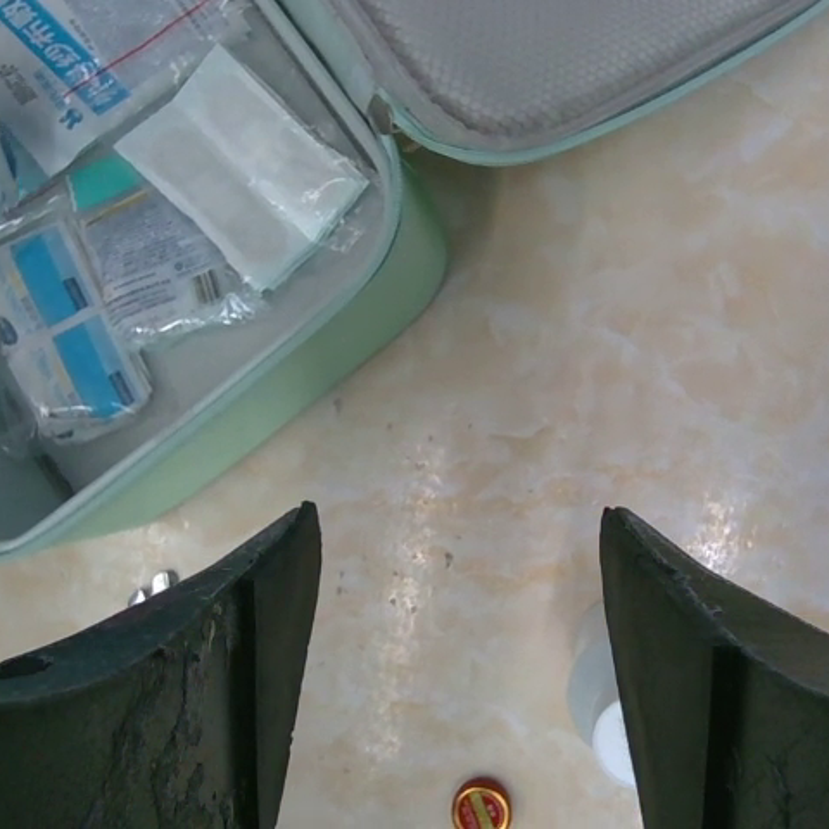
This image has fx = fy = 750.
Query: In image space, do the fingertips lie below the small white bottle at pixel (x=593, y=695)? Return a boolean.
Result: false
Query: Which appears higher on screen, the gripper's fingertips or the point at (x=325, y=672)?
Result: the gripper's fingertips
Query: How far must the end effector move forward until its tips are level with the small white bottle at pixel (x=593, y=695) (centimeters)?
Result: 0.8 centimeters
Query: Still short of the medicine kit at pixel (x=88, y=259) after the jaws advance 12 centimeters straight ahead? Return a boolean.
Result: true
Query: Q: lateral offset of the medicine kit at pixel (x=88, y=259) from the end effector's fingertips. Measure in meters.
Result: 0.175 meters left
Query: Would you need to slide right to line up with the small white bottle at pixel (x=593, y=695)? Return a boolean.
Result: true
